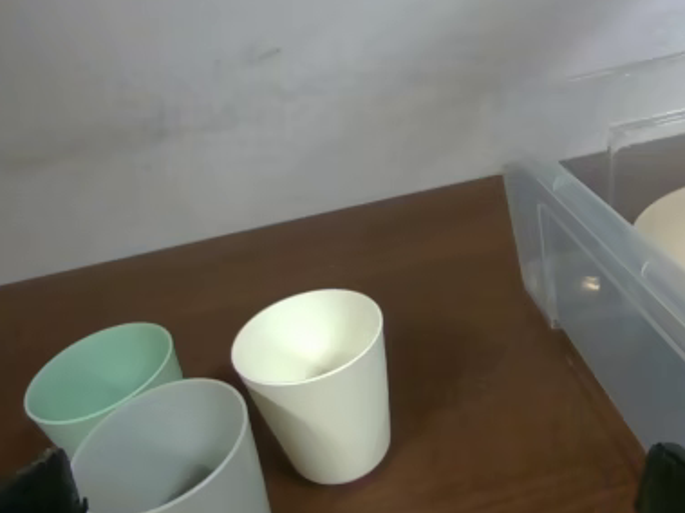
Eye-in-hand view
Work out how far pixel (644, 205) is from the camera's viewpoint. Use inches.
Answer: ~16.1in
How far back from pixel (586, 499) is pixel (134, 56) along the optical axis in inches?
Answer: ~11.2in
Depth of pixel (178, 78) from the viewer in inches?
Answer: ~22.3in
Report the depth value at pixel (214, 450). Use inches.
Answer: ~11.2in
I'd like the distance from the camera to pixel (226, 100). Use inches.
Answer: ~22.7in
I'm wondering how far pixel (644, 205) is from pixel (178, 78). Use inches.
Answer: ~16.7in
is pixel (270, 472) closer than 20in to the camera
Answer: Yes
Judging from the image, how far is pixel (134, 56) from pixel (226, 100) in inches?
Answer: ~3.6in
